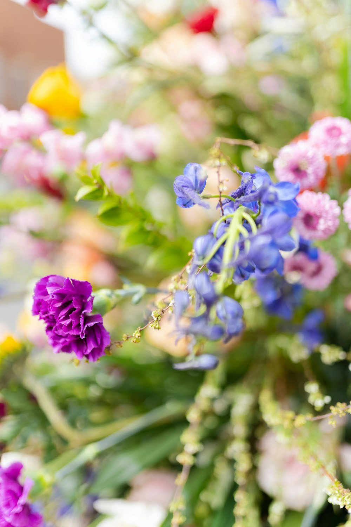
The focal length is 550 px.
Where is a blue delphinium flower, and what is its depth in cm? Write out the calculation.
Location: (271, 194)
Endpoints: (251, 189), (296, 201)
Span in pixels = √((296 - 251)² + (201 - 189)²) = 47 px
Physical span ≈ 2.5 cm
Depth = focal length · physical span / span in pixels = 550 · 2.5 / 47 = 29.3 cm
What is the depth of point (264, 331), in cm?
52.9
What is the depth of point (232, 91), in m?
0.576
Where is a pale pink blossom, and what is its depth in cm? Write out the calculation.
Location: (285, 474)
Endpoints: (260, 440), (308, 505)
Span in pixels = √((308 - 260)² + (505 - 440)²) = 81 px
Physical span ≈ 6.6 cm
Depth = focal length · physical span / span in pixels = 550 · 6.6 / 81 = 44.8 cm
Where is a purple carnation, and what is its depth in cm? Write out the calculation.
Location: (70, 317)
Endpoints: (44, 278), (97, 359)
Span in pixels = √((97 - 44)² + (359 - 278)²) = 97 px
Physical span ≈ 5.4 cm
Depth = focal length · physical span / span in pixels = 550 · 5.4 / 97 = 30.6 cm
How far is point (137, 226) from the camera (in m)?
0.411
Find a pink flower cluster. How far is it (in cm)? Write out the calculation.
Location: (122, 151)
Endpoints: (100, 170), (153, 124)
Span in pixels = √((153 - 100)² + (170 - 124)²) = 70 px
Physical span ≈ 6.4 cm
Depth = focal length · physical span / span in pixels = 550 · 6.4 / 70 = 50.3 cm
